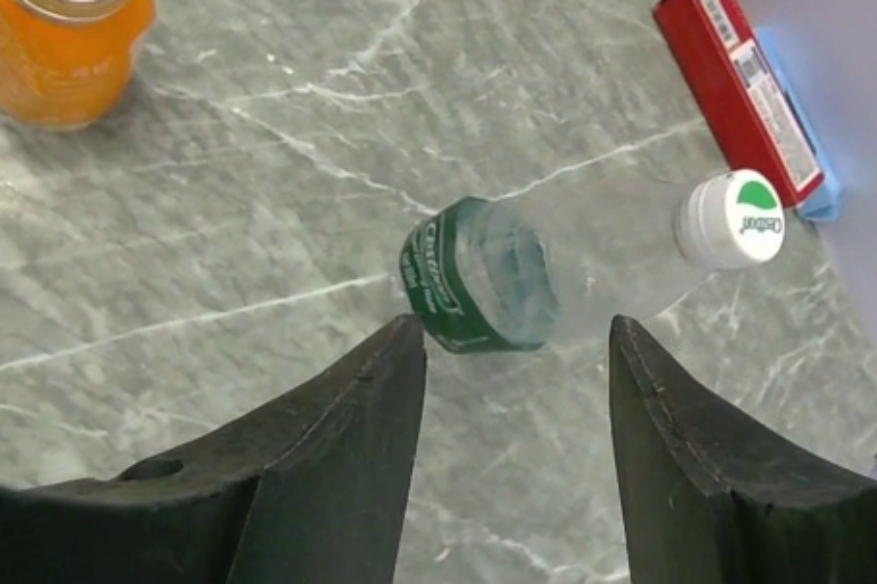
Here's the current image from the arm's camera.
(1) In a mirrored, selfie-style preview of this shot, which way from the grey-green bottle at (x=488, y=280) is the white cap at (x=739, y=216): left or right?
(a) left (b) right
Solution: a
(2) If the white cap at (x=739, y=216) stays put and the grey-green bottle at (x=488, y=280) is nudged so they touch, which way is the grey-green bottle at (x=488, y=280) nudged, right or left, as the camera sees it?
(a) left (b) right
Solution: b
